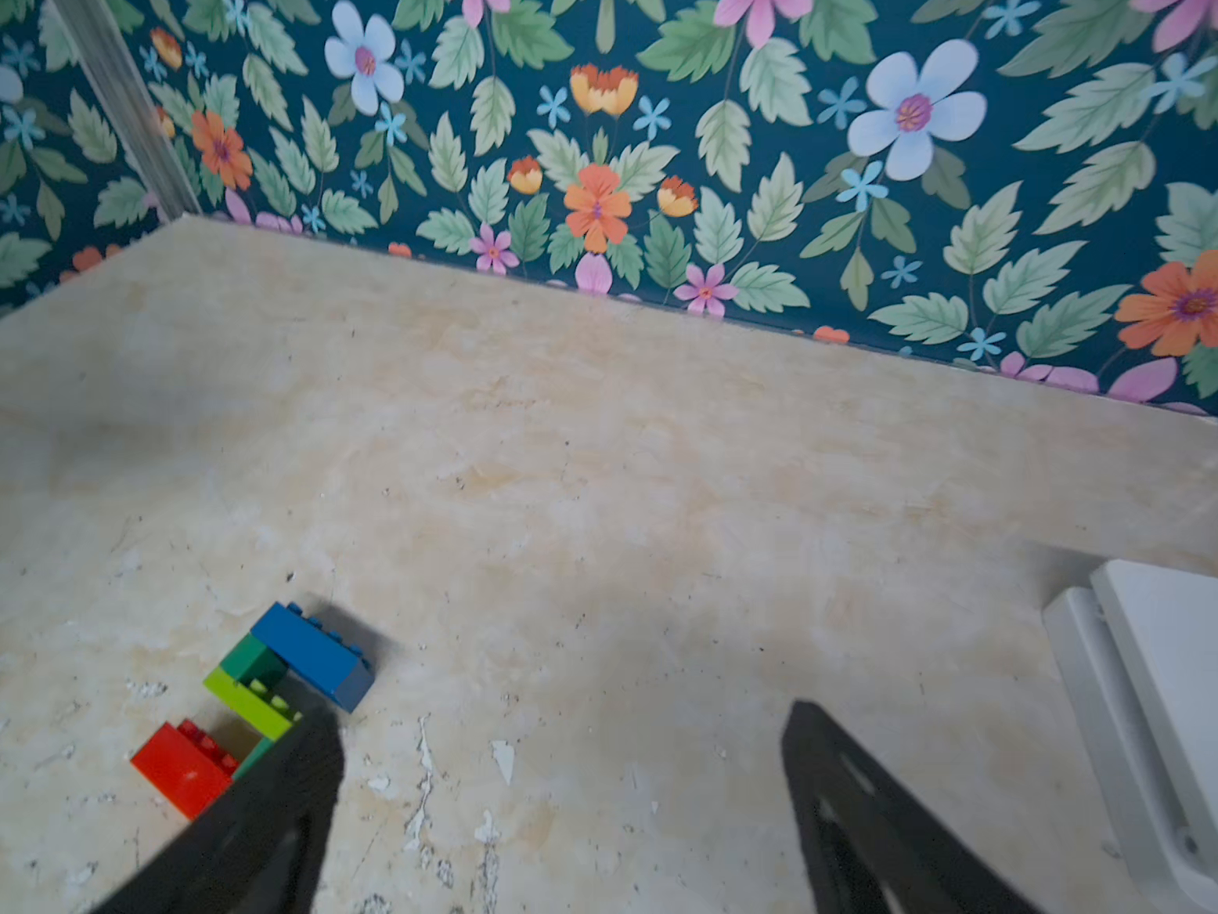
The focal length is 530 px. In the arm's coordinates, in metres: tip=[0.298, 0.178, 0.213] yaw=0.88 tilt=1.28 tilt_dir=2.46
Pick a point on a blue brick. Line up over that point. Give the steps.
Blue brick: pixel (329, 664)
Where the gripper would land: (566, 909)
Gap right in the picture ~ -0.124 m
Gap up in the picture ~ 0.088 m
Picture right, in the arm's axes = (cos(yaw), sin(yaw)) = (cos(0.88), sin(0.88)) = (0.637, 0.771)
Picture up, in the arm's axes = (-sin(yaw), cos(yaw)) = (-0.771, 0.637)
Move = gap right * picture right + gap up * picture up = -0.124 * (0.637, 0.771) + 0.088 * (-0.771, 0.637) = (-0.147, -0.040) m
Target = tip + move = (0.298, 0.178) + (-0.147, -0.040) = (0.151, 0.138) m
Distance to move = sqrt((-0.147)**2 + (-0.040)**2) = 0.152 m
Already lined up (within 0.02 m)? 0.152 >= 0.02, so no
